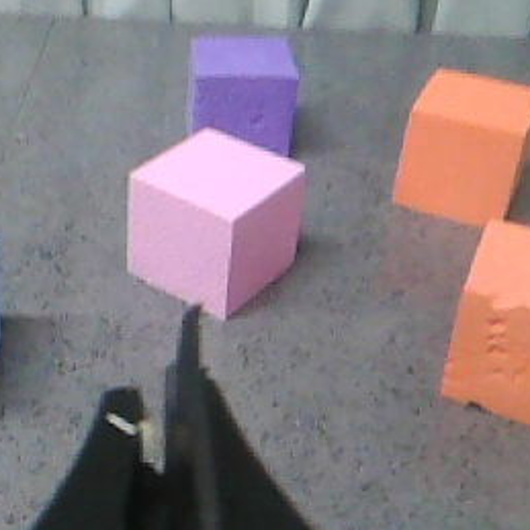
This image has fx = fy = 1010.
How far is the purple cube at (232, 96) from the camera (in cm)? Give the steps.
Real size ≈ 6.0 cm
Endpoints: (191, 96), (295, 96)
Size in the image = 295 − 191 = 104 px
Depth = focal length × real size / size in the image = 1010 × 6.0 / 104 = 58.3 cm
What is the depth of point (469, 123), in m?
0.521
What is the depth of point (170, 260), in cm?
48.1
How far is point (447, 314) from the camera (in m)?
0.483
